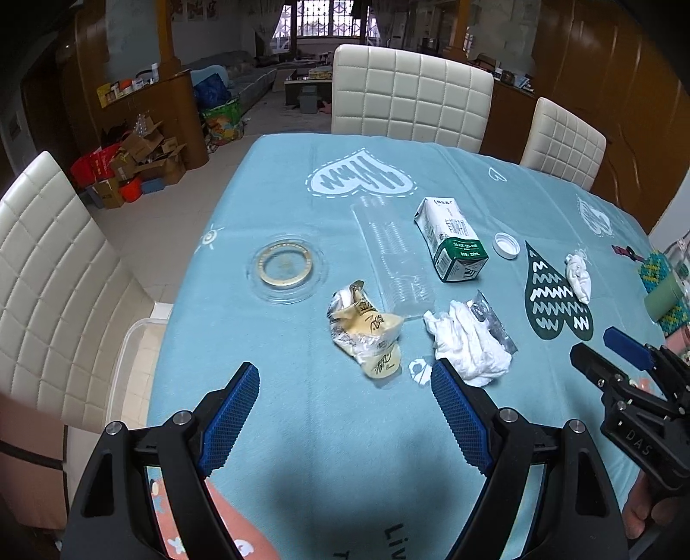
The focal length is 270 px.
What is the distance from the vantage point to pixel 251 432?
0.179 metres

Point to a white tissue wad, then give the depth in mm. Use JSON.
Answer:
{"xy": [467, 344], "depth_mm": 206}

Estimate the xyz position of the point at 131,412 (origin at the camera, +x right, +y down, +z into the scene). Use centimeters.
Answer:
(-48.1, 26.9, 40.4)

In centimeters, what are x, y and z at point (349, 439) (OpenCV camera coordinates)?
(0.4, 11.3, 18.2)

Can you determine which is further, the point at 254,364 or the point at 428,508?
the point at 254,364

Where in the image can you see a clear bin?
(129, 370)

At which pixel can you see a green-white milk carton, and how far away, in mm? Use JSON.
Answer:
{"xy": [453, 239], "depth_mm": 251}

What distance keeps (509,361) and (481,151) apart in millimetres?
660

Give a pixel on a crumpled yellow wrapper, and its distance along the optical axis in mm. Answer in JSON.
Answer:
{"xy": [369, 331], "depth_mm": 210}

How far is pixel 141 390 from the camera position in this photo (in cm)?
44.3

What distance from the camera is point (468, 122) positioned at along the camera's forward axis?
50.4cm

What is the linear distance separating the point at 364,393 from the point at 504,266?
0.777 feet

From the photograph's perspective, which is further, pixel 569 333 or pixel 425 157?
pixel 425 157

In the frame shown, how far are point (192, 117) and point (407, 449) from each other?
2.291m

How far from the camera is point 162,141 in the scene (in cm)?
143.9

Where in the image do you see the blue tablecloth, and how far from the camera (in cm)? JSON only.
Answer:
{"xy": [327, 430], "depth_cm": 18.5}

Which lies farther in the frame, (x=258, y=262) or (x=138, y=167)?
(x=138, y=167)

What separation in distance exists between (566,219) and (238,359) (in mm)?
600

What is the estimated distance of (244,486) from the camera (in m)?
0.153

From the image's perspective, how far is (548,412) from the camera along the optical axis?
0.189 m

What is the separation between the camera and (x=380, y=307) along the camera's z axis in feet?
0.825

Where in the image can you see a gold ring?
(285, 265)

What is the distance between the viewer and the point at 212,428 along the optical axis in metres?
0.068
